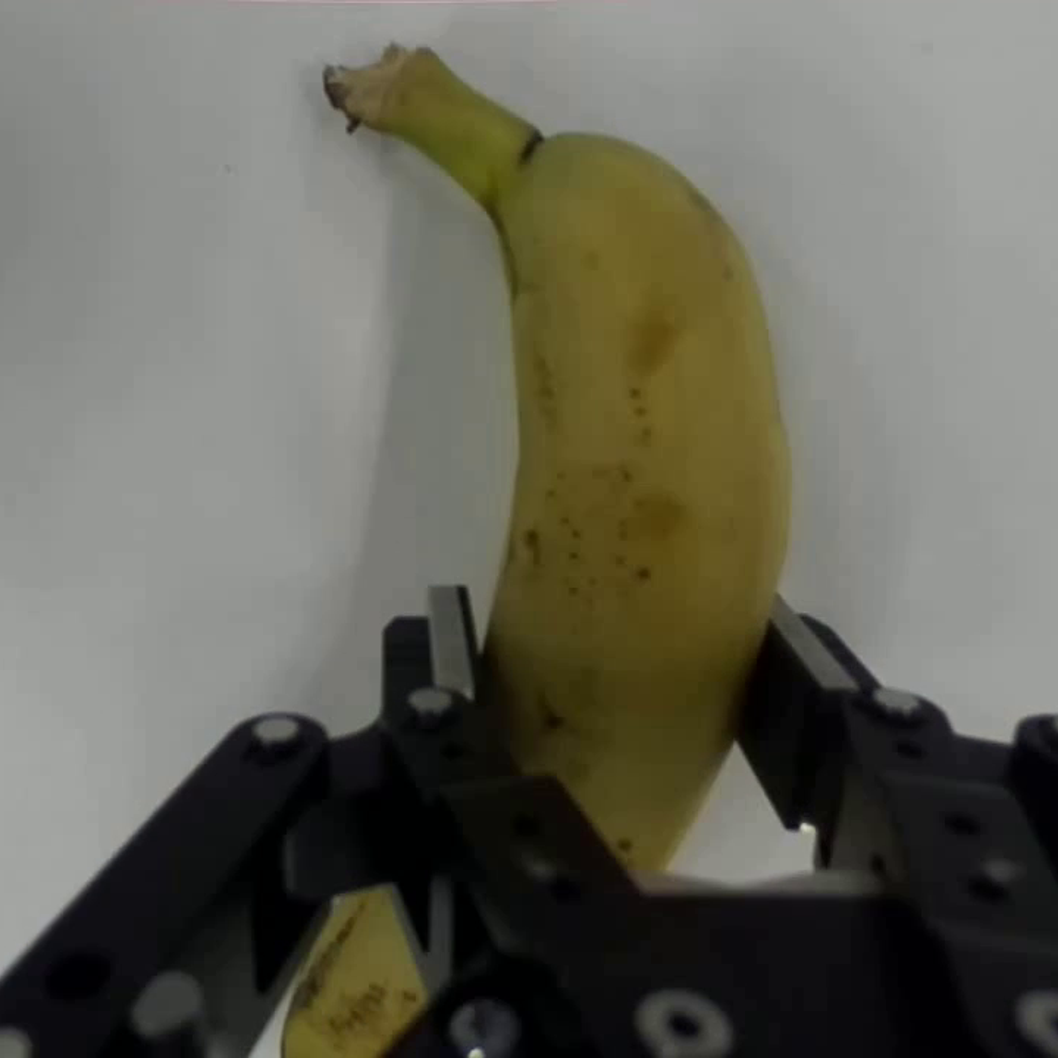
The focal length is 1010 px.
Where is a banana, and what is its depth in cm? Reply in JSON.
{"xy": [647, 519], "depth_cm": 13.4}
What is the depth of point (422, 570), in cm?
17.5
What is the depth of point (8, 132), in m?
0.17
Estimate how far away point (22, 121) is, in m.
0.17
